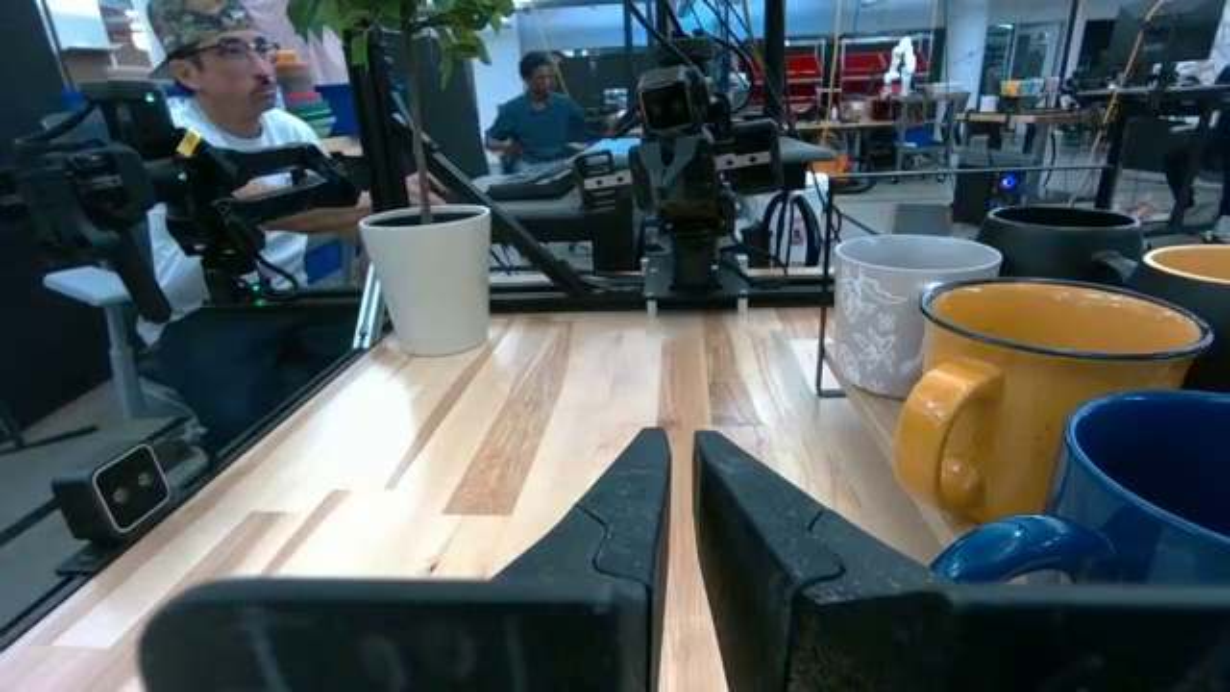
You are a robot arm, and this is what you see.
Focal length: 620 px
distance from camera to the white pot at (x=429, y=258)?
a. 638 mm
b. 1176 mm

a.

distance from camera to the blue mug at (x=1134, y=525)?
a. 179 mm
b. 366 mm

a.

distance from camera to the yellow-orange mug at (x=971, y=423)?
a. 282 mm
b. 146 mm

a.

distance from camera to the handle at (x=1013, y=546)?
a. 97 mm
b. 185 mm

b.

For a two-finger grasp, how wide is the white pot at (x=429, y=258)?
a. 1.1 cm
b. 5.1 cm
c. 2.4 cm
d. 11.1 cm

d.

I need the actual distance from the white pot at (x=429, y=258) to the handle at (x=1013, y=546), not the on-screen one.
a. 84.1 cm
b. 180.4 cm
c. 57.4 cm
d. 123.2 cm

c.

